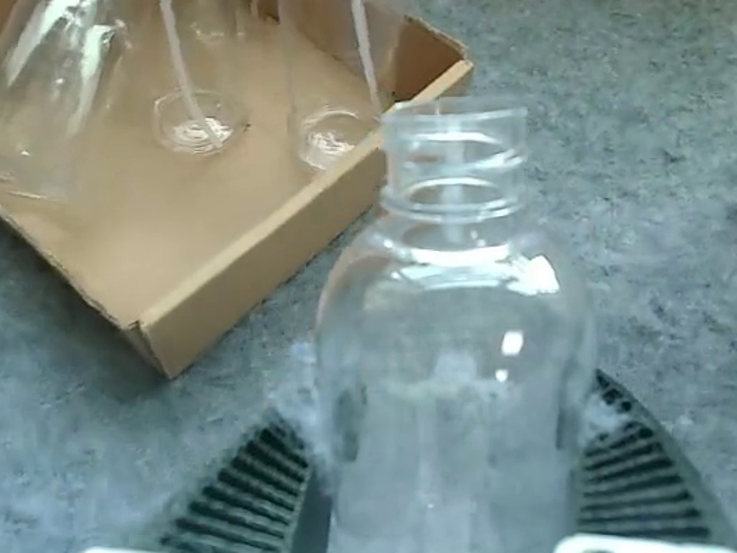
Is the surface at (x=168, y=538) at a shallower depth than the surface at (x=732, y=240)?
yes
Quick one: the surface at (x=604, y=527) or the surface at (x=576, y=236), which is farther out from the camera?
surface at (x=576, y=236)
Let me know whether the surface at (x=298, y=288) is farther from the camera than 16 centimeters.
yes
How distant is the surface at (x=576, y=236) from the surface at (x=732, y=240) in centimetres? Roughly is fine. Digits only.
6
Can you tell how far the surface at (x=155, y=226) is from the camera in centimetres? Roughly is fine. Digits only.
24
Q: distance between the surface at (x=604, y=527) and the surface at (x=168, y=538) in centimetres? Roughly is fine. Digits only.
6
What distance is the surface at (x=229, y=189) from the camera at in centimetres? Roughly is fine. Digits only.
25
